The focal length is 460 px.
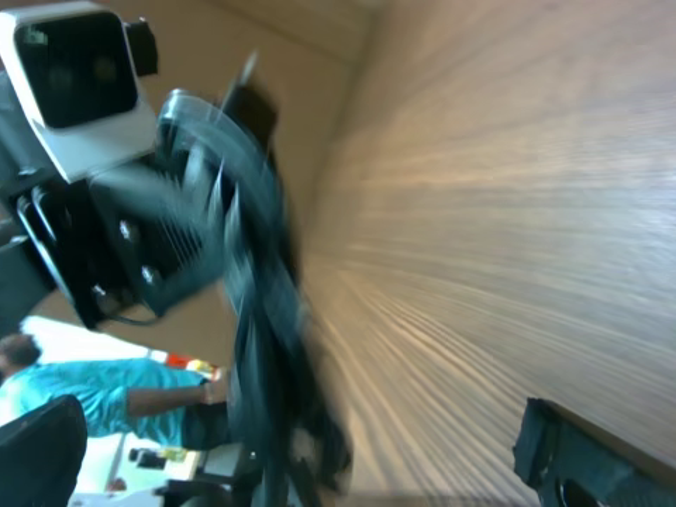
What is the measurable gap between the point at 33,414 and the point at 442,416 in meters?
0.315

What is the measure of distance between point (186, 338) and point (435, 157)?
63.5 centimetres

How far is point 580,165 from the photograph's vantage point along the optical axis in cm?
29.6

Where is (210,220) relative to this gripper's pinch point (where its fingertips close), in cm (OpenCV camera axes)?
(-3.5, -4.5, 5.1)

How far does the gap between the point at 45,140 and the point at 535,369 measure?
0.282 meters

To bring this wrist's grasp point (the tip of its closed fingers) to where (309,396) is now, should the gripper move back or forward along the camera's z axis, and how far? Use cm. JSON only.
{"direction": "forward", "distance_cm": 4.4}

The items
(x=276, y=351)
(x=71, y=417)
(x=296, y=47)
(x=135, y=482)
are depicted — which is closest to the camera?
(x=71, y=417)

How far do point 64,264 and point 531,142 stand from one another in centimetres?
31.8

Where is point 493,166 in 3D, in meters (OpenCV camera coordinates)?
(0.127, -0.071, 0.382)

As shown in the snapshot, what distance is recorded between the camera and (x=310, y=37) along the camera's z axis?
2.898 ft

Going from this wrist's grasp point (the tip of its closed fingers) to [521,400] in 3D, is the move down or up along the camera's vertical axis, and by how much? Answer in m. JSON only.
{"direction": "down", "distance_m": 0.054}

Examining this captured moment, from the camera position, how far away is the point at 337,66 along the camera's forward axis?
90.4 centimetres

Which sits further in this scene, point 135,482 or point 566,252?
point 135,482

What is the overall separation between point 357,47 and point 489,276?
711mm

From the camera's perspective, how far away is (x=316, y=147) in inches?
35.95

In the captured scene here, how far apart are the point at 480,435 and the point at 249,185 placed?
0.246 meters

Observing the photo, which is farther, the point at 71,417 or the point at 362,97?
the point at 362,97

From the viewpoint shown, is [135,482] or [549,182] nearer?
[549,182]

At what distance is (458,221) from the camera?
1.331ft

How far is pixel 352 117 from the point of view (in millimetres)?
831

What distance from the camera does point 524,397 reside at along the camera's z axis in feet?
0.921

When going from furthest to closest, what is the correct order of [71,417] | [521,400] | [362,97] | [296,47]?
[296,47] → [362,97] → [521,400] → [71,417]

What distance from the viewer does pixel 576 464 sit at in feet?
0.263

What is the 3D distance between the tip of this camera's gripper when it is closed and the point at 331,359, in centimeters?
49.6

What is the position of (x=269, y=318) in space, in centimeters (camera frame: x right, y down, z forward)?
(-2.1, 2.0, 13.7)

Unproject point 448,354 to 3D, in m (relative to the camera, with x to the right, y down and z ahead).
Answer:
(0.085, 0.078, 0.362)

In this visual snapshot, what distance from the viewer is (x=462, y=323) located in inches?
14.12
